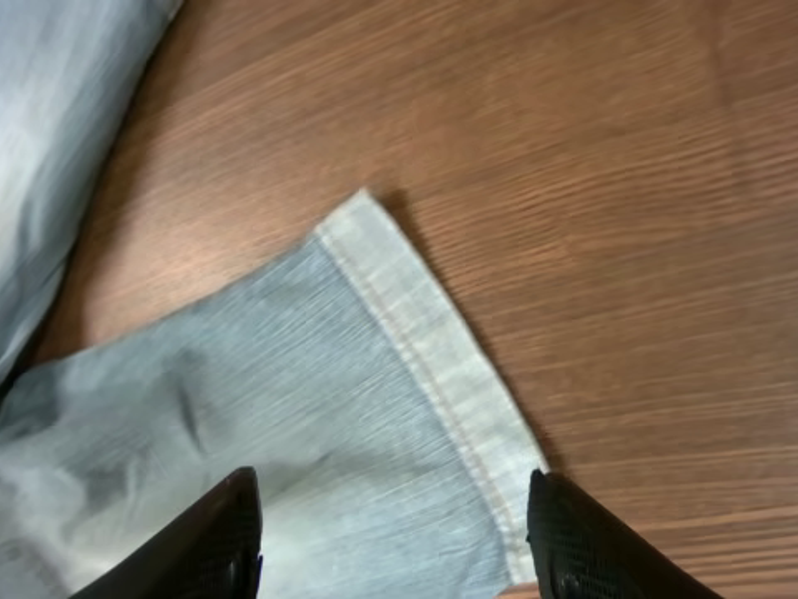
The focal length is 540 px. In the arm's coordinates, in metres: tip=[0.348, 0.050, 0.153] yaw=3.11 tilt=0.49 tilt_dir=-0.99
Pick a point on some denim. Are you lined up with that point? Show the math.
Denim: pixel (315, 376)
Where the gripper would land: (512, 362)
Error right in the picture ≈ -0.104 m
Error up in the picture ≈ -0.013 m
Picture right, in the arm's axes = (cos(yaw), sin(yaw)) = (cos(3.11), sin(3.11)) = (-1.000, 0.032)
Picture up, in the arm's axes = (-sin(yaw), cos(yaw)) = (-0.032, -1.000)
Move = error right * picture right + error up * picture up = -0.104 * (-1.000, 0.032) + (-0.013) * (-0.032, -1.000) = (0.104, 0.010) m
Goal = tip + move = (0.348, 0.050) + (0.104, 0.010) = (0.452, 0.060) m
Length of the move = sqrt(0.104^2 + 0.010^2) = 0.104 m
Lined up (within 0.02 m)? 0.104 >= 0.02, so no
